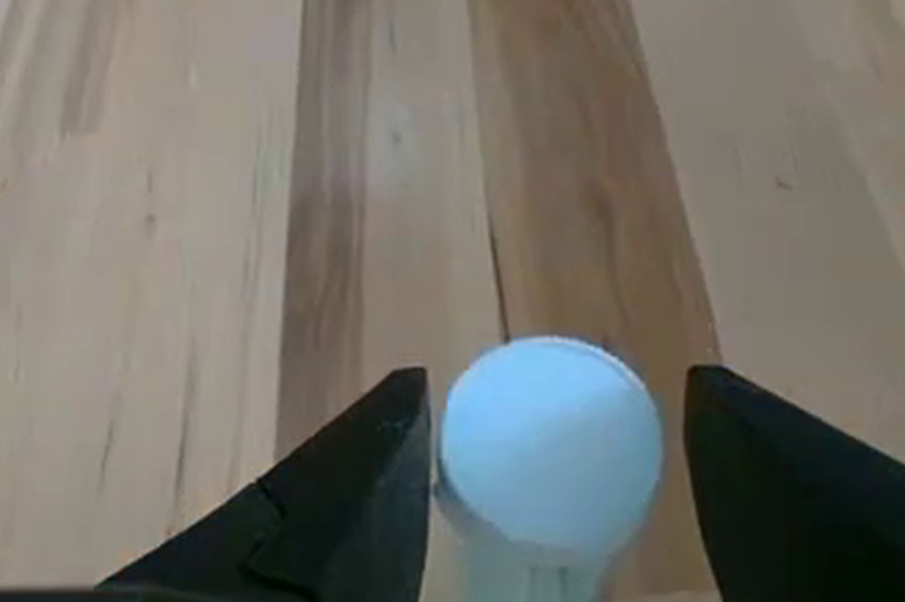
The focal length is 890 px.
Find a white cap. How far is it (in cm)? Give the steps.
Position in the image: (553, 457)
Endpoints: (526, 541), (578, 343)
Size in pixels = √((578 − 526)² + (541 − 343)²) = 205 px
True size ≈ 2.4 cm
Depth = focal length × true size / size in pixels = 890 × 2.4 / 205 = 10.4 cm
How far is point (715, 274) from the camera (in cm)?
18.7
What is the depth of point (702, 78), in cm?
22.1
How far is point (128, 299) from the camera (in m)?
0.183
